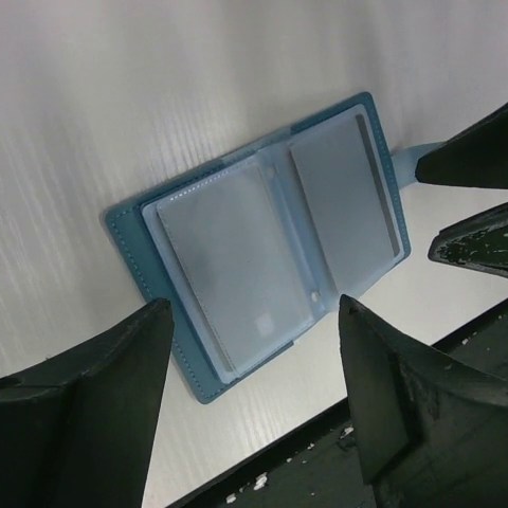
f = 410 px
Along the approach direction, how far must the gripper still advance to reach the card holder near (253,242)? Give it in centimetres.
4.9
